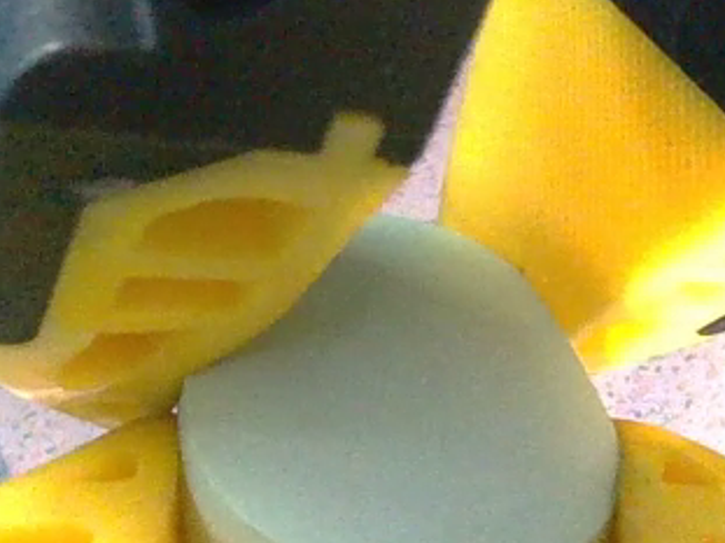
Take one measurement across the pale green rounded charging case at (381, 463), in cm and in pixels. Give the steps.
True size: about 3.6 cm
Endpoints: (182, 463), (618, 463)
Apparent size = 618 - 182 = 436 px
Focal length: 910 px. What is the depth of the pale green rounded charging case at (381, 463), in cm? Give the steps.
Depth = focal length * true size / apparent size = 910 * 3.6 / 436 = 7.5 cm
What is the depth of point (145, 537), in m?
0.069
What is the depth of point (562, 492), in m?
0.073
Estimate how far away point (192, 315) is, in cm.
6.9
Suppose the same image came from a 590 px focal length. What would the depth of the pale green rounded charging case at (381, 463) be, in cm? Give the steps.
Depth = focal length * true size / apparent size = 590 * 3.6 / 436 = 4.9 cm
